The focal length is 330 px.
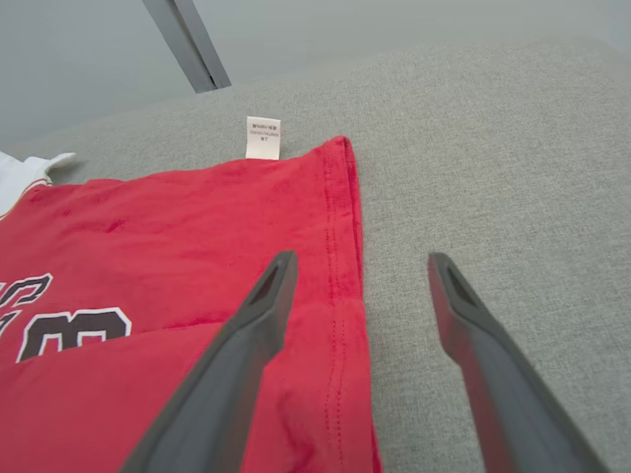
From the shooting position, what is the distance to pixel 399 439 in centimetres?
14.5

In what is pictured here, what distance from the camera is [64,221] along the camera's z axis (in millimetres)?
272

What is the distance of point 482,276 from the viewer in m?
0.17

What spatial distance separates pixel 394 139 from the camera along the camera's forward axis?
25.5 centimetres

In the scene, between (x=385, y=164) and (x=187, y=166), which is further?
(x=187, y=166)

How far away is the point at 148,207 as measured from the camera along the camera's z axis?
258mm

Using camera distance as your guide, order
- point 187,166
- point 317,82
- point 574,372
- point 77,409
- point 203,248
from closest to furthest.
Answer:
point 574,372 → point 77,409 → point 203,248 → point 187,166 → point 317,82

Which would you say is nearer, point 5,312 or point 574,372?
point 574,372

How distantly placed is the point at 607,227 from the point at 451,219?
89 millimetres

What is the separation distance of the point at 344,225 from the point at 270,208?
5.6 cm

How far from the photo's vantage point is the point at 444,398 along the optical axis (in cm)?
14.8

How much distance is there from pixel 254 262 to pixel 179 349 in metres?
0.06

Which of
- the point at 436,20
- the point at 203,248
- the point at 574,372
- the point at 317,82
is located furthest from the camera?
the point at 436,20

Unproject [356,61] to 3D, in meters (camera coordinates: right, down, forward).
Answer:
(0.046, -0.198, 0.366)

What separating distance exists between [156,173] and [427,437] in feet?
0.87

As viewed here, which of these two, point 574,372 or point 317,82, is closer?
point 574,372

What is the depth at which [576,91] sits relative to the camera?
0.824 feet

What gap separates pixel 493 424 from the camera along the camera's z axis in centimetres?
6.0

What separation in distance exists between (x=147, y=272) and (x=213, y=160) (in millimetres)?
113

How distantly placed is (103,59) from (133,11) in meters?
0.12

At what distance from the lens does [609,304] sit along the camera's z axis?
0.495 feet

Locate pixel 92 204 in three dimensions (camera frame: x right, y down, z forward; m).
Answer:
(-0.174, -0.025, 0.273)

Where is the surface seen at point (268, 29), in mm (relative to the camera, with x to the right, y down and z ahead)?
(-86, -381, 609)
